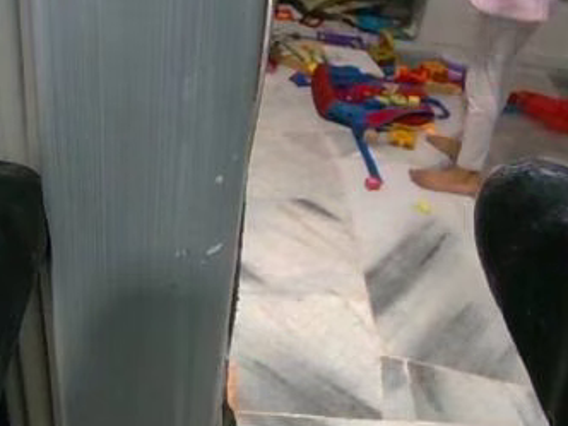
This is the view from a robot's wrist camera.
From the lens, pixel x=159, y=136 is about 3 in away.
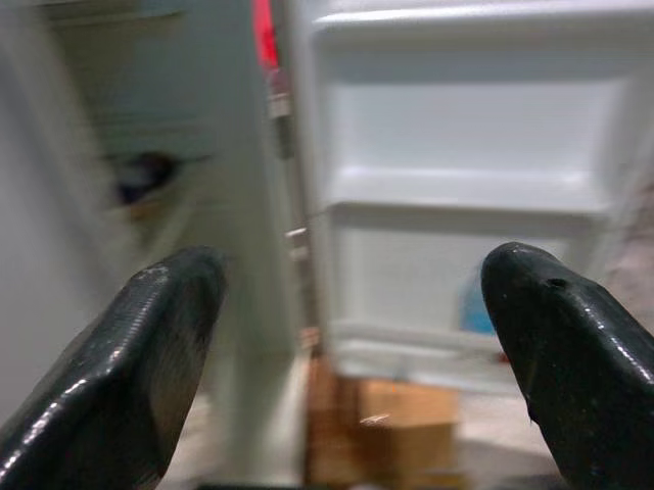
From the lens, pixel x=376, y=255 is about 22 in away.
